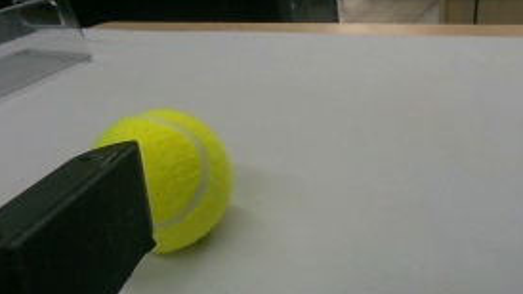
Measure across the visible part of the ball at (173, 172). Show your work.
Actual span ≈ 6.1 cm
Edges: (139, 112), (208, 232)
Apparent span = sqrt((208 - 139)^2 + (232 - 112)^2) = 138 px
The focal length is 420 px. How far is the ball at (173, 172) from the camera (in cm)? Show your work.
Depth = focal length * actual span / apparent span = 420 * 6.1 / 138 = 18.6 cm
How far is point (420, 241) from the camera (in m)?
0.185
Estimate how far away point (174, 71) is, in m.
0.425
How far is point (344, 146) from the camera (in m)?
0.258
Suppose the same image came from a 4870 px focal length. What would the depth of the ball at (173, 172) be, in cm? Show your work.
Depth = focal length * actual span / apparent span = 4870 * 6.1 / 138 = 215.3 cm
